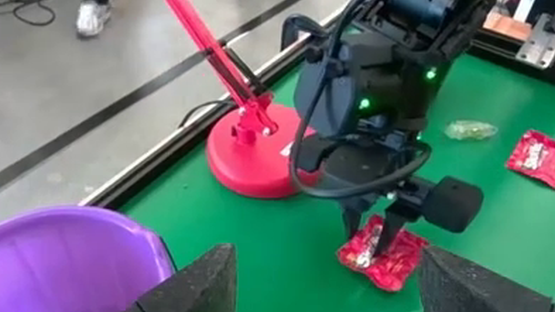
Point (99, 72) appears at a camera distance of 216.0 centimetres.
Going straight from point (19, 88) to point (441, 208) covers 213.4 centimetres.
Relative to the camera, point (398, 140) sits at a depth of 40.7 centimetres.
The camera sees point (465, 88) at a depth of 69.6 centimetres.
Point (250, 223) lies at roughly 50.3 centimetres from the camera.
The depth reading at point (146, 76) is 213.7 centimetres.
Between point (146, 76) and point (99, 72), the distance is 22.4 centimetres.
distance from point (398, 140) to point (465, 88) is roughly 35.1 centimetres
